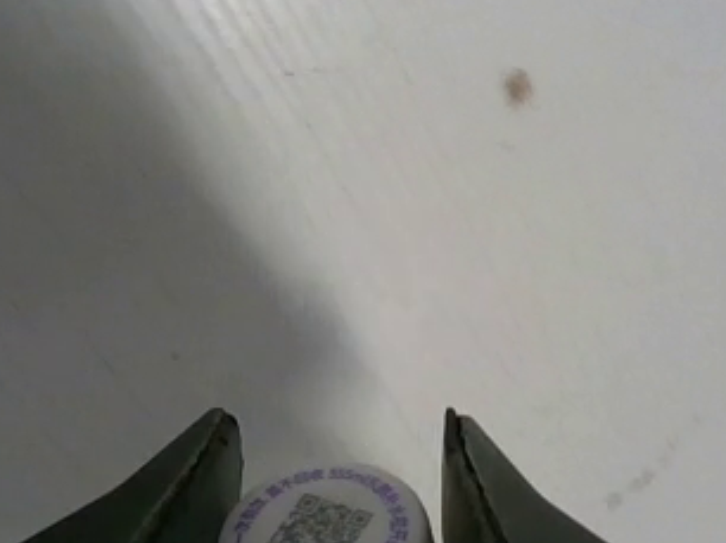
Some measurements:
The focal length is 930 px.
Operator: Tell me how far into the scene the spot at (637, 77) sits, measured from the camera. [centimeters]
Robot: 19.2 cm.
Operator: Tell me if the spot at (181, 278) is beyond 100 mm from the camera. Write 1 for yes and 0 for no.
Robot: 1
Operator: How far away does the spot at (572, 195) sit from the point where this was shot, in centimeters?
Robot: 19.8 cm.
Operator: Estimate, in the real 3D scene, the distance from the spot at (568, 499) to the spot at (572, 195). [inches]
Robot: 3.3 in.
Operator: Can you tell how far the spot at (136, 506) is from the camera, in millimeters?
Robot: 99 mm.
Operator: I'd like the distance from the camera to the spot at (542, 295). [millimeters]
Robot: 205 mm.
